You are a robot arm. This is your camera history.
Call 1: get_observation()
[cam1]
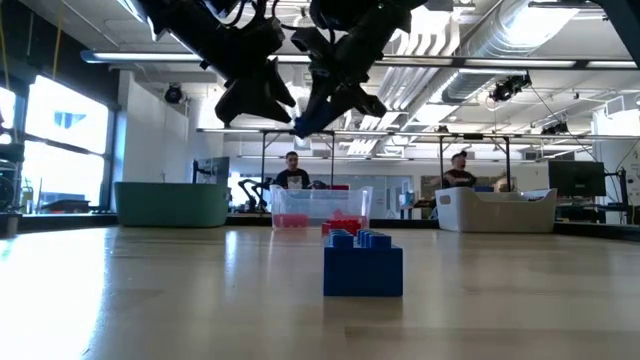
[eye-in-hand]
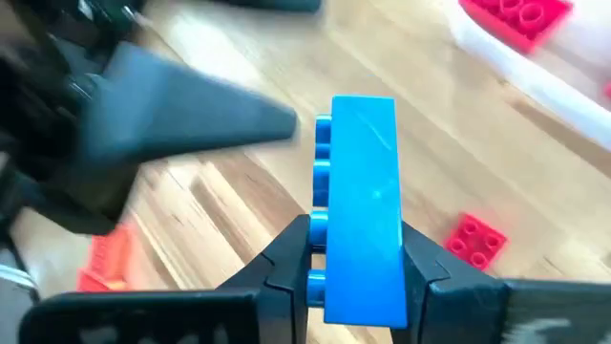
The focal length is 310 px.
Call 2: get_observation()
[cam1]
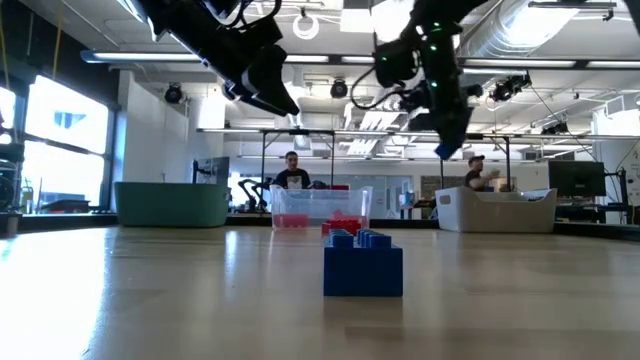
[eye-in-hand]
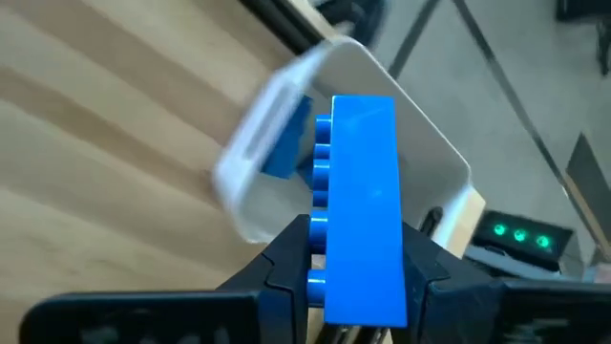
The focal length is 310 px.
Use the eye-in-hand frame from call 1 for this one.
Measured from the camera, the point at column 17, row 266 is 19 inches away.
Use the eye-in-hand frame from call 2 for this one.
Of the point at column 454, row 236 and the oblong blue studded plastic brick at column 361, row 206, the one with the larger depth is the point at column 454, row 236.
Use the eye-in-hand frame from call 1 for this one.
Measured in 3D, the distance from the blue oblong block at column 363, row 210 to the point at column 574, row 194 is 8 inches.
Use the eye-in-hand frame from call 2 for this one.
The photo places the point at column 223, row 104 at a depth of 9 inches.
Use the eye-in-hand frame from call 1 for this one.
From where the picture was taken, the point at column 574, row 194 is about 8 inches away.
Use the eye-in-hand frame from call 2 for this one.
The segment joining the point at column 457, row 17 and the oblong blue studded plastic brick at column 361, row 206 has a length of 62 inches.
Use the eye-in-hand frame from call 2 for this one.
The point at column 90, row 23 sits 7 inches from the camera.
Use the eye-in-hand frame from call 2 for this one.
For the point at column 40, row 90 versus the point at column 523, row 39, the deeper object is the point at column 523, row 39.
